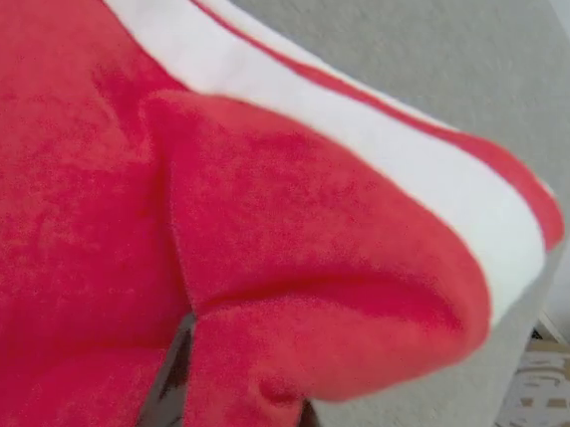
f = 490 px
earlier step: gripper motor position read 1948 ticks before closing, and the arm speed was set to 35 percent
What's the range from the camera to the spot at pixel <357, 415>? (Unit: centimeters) 21.1 cm
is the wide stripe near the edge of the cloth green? no, it's white
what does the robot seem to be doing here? handling or folding a cloth
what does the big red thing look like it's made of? soft, plush fabric
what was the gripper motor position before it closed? the gripper motor position was 1948 ticks before closing.
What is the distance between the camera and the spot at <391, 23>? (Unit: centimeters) 23.6 cm
